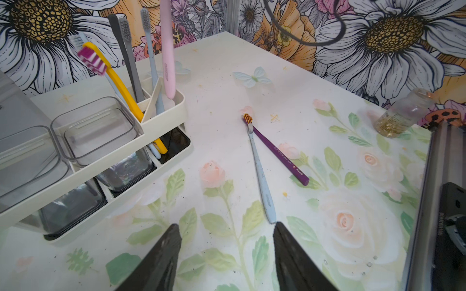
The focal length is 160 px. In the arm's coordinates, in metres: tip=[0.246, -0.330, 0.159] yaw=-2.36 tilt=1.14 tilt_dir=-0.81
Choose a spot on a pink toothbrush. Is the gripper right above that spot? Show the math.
Pink toothbrush: at (167, 50)
Going straight down, the gripper lands at: (221, 258)
Offset right in the picture ~ -0.067 m
Offset up in the picture ~ 0.164 m
Picture right, in the arm's axes = (cos(yaw), sin(yaw)) = (cos(-2.36), sin(-2.36)) = (-0.710, -0.704)
Picture up, in the arm's axes = (-sin(yaw), cos(yaw)) = (0.704, -0.710)
Move = offset right * picture right + offset up * picture up = -0.067 * (-0.710, -0.704) + 0.164 * (0.704, -0.710) = (0.163, -0.069) m
Goal = tip + move = (0.246, -0.330) + (0.163, -0.069) = (0.409, -0.399) m
Distance to move = sqrt(0.163**2 + (-0.069)**2) = 0.177 m
Lined up (within 0.02 m)? 0.177 >= 0.02, so no
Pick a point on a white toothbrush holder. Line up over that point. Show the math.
White toothbrush holder: at (165, 118)
Going straight down, the gripper lands at: (221, 258)
Offset right in the picture ~ -0.082 m
Offset up in the picture ~ 0.139 m
Picture right, in the arm's axes = (cos(yaw), sin(yaw)) = (cos(-2.36), sin(-2.36)) = (-0.710, -0.704)
Picture up, in the arm's axes = (-sin(yaw), cos(yaw)) = (0.704, -0.710)
Move = offset right * picture right + offset up * picture up = -0.082 * (-0.710, -0.704) + 0.139 * (0.704, -0.710) = (0.156, -0.041) m
Goal = tip + move = (0.246, -0.330) + (0.156, -0.041) = (0.402, -0.371) m
Distance to move = sqrt(0.156**2 + (-0.041)**2) = 0.161 m
Already lined up (within 0.02 m)? 0.161 >= 0.02, so no
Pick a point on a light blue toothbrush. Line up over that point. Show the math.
Light blue toothbrush: at (261, 176)
Going straight down, the gripper lands at: (221, 258)
Offset right in the picture ~ 0.067 m
Offset up in the picture ~ 0.113 m
Picture right, in the arm's axes = (cos(yaw), sin(yaw)) = (cos(-2.36), sin(-2.36)) = (-0.710, -0.704)
Picture up, in the arm's axes = (-sin(yaw), cos(yaw)) = (0.704, -0.710)
Move = offset right * picture right + offset up * picture up = 0.067 * (-0.710, -0.704) + 0.113 * (0.704, -0.710) = (0.032, -0.127) m
Goal = tip + move = (0.246, -0.330) + (0.032, -0.127) = (0.278, -0.457) m
Distance to move = sqrt(0.032**2 + (-0.127)**2) = 0.131 m
Already lined up (within 0.02 m)? 0.131 >= 0.02, so no
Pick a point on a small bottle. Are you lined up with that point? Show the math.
Small bottle: at (403, 113)
Going straight down, the gripper lands at: (221, 258)
Offset right in the picture ~ 0.364 m
Offset up in the picture ~ 0.228 m
Picture right, in the arm's axes = (cos(yaw), sin(yaw)) = (cos(-2.36), sin(-2.36)) = (-0.710, -0.704)
Picture up, in the arm's axes = (-sin(yaw), cos(yaw)) = (0.704, -0.710)
Move = offset right * picture right + offset up * picture up = 0.364 * (-0.710, -0.704) + 0.228 * (0.704, -0.710) = (-0.098, -0.418) m
Goal = tip + move = (0.246, -0.330) + (-0.098, -0.418) = (0.148, -0.748) m
Distance to move = sqrt((-0.098)**2 + (-0.418)**2) = 0.429 m
Lined up (within 0.02 m)? 0.429 >= 0.02, so no
